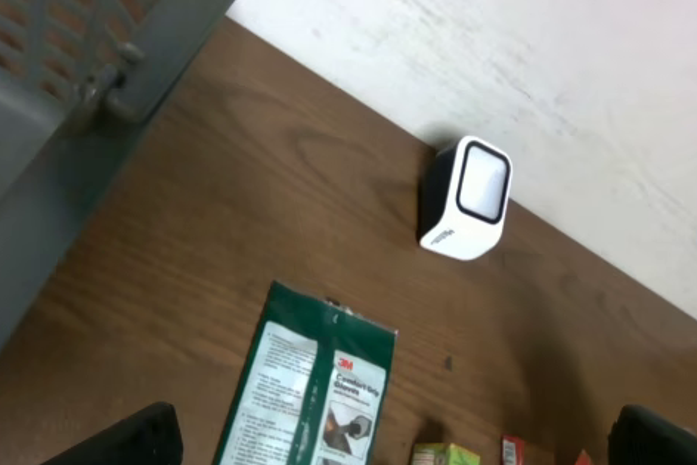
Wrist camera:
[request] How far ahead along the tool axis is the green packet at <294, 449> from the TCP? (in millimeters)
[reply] 211 mm.
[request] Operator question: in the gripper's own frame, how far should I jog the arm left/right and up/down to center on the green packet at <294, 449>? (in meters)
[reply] 0.079 m to the left and 0.237 m down.
